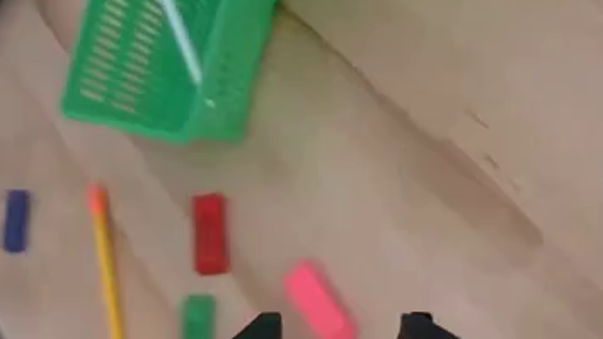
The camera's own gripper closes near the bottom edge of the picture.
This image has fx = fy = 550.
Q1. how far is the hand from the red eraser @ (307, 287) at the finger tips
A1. 200 mm

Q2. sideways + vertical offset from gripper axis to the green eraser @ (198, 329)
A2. 69 mm to the left, 114 mm down

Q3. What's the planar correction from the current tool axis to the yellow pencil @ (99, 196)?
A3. 150 mm to the left, 53 mm down

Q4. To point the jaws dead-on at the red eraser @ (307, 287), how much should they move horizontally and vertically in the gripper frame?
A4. 4 mm to the left, 77 mm down

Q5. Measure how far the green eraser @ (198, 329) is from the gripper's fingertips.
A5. 242 mm

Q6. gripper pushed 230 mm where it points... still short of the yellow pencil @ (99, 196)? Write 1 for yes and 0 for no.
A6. 1

